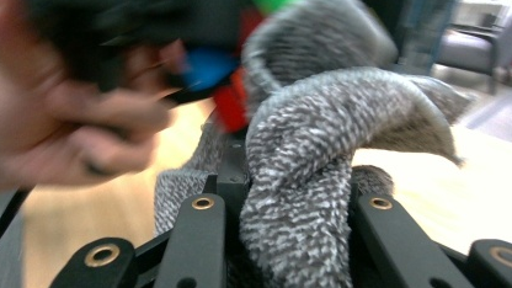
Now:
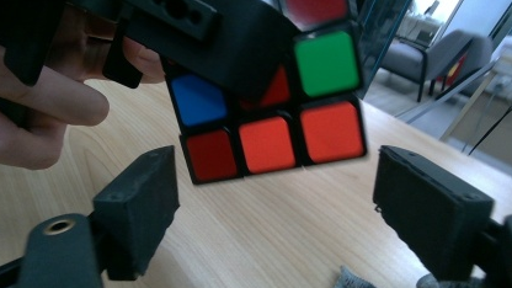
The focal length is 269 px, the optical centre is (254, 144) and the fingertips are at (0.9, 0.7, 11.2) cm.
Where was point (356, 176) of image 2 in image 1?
[416, 195]
